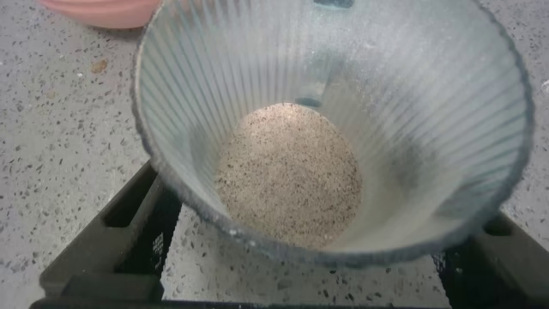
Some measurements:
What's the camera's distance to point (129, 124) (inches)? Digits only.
6.8
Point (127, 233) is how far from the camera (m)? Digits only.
0.073
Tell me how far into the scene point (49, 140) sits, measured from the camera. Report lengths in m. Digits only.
0.166
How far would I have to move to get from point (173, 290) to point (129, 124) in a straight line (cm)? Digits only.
10.1
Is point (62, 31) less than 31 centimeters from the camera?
yes
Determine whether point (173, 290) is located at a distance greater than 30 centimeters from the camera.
no
